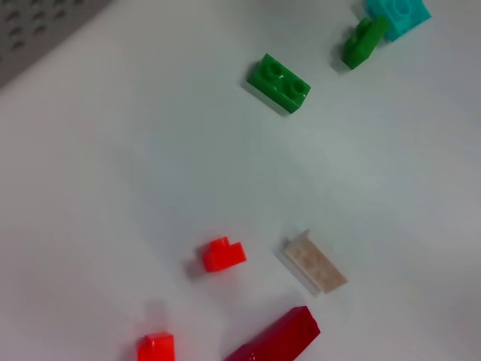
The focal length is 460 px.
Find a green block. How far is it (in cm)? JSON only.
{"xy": [271, 77], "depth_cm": 24.0}
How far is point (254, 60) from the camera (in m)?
0.252
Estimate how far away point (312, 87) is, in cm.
26.3
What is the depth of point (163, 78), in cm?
23.0
